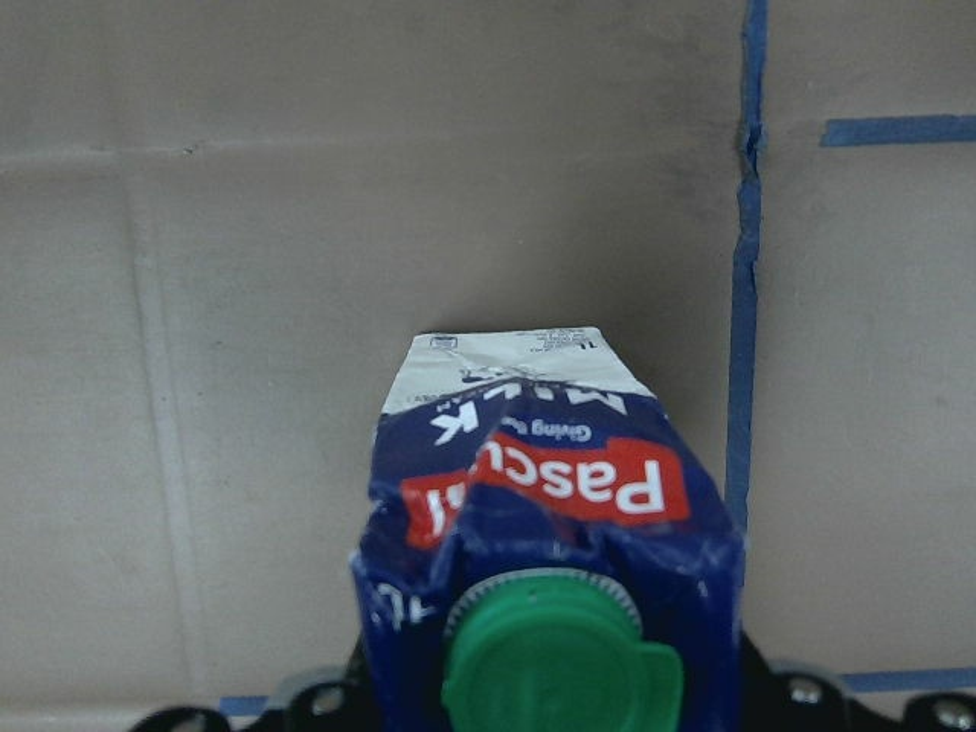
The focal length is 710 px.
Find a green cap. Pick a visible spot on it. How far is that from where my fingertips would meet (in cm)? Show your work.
Where the fingertips would meet: pixel (543, 623), depth ~ 16.0 cm
Green cap: pixel (546, 651), depth ~ 10.9 cm
Ahead = object depth - fingertip depth = 10.9 - 16.0 = -5.1 cm
Right of the fingertips ~ -0.4 cm
Down from the fingertips ~ -1.4 cm
Distance = sqrt(ahead**2 + right**2 + down**2) = sqrt((-5.1)**2 + (-0.4)**2 + (-1.4)**2) = 5.3 cm
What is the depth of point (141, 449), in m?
0.293
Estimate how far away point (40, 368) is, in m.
0.286
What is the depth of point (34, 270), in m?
0.279
